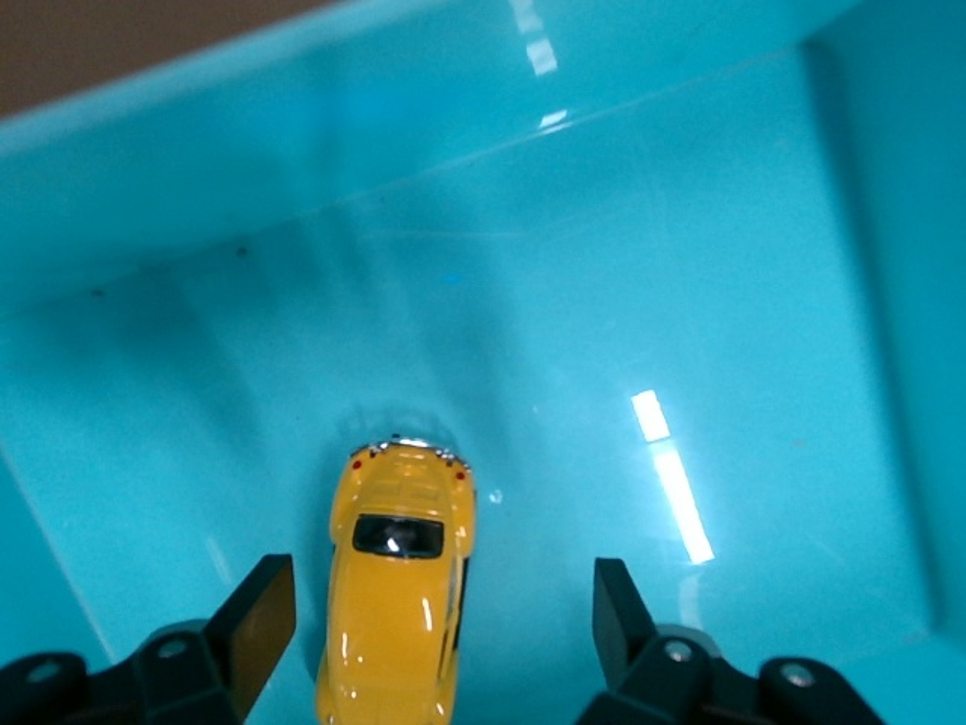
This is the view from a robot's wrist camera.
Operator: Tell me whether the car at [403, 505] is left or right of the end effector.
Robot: Left.
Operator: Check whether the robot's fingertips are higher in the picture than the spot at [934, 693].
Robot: Yes.
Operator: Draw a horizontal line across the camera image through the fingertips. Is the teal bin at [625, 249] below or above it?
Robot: Above.
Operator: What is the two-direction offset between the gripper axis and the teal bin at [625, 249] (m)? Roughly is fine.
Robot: 0.06 m right, 0.09 m up.
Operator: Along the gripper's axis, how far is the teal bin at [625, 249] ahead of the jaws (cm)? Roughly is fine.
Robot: 4 cm.
